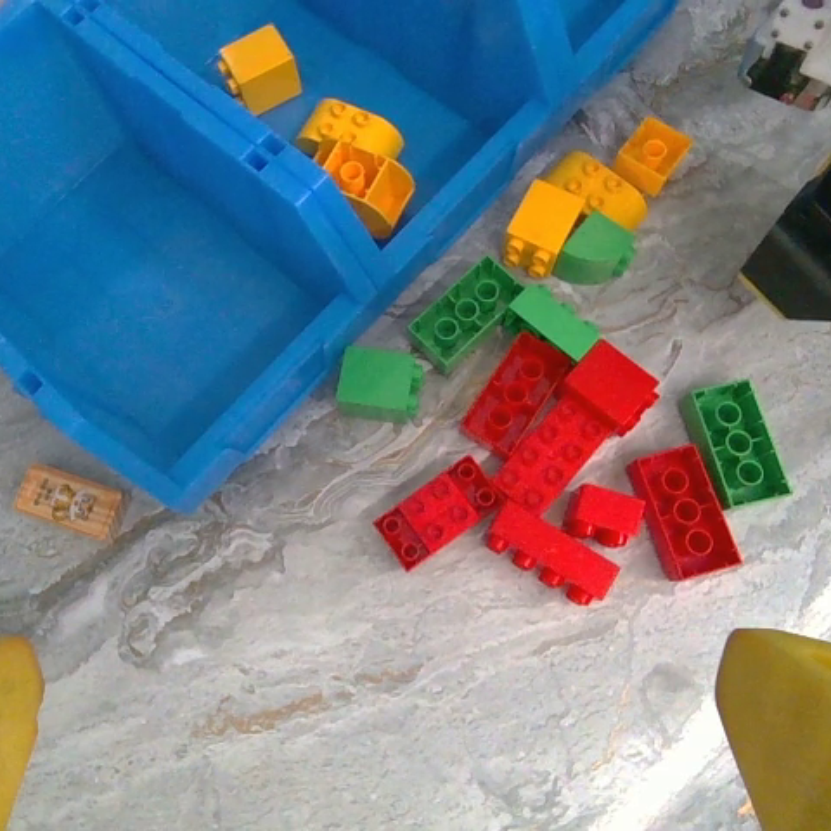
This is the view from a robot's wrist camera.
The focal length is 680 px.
How long would the studded red plastic brick at pixel column 532, row 371 be if I held it up to a ruler?
[A] 2.5 inches
[B] 10.9 inches
[C] 5.3 inches
[A]
How wide do my fingers need to spread to hold the red lego at pixel column 686, row 520?
[A] 1.4 inches
[B] 8.1 inches
[C] 2.5 inches
[D] 4.5 inches
[A]
Whats the length of the red lego at pixel column 686, row 520
[A] 1.7 inches
[B] 1.2 inches
[C] 2.5 inches
[C]
Tell me how far into the scene the blue bin sits, measured from the camera.
[A] 16.7 inches
[B] 11.5 inches
[A]
the studded red plastic brick at pixel column 532, row 371, width
[A] 0.7 inches
[B] 1.2 inches
[C] 2.3 inches
[D] 0.3 inches
[B]
